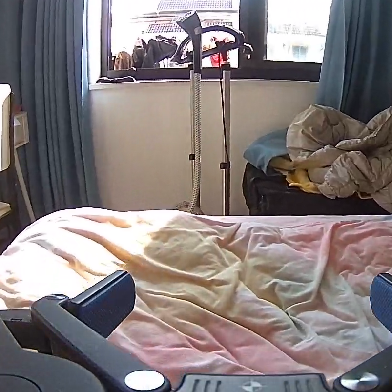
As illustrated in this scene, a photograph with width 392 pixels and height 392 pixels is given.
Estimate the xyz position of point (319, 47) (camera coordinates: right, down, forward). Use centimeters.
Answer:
(64.2, -79.7, 176.8)

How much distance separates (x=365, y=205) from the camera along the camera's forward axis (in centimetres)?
126.6

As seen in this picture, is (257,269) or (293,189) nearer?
(257,269)

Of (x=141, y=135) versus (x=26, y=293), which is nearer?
(x=26, y=293)

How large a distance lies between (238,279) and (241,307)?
2.47 inches

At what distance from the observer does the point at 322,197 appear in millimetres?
1295

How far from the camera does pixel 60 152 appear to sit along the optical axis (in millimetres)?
1806

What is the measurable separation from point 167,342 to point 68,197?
1.609 meters

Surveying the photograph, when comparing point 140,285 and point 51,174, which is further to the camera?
point 51,174

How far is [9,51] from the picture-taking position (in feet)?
5.428

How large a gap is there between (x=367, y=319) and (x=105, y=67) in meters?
1.846

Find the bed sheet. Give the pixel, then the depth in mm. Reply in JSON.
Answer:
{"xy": [256, 266], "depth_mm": 562}

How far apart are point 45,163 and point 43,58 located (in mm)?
544

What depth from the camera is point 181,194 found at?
6.183 feet

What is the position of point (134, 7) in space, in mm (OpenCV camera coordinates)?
(-374, -1041, 1835)

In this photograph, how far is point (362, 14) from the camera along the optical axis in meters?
1.472

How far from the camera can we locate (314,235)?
0.643 m

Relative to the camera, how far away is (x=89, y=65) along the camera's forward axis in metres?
1.756
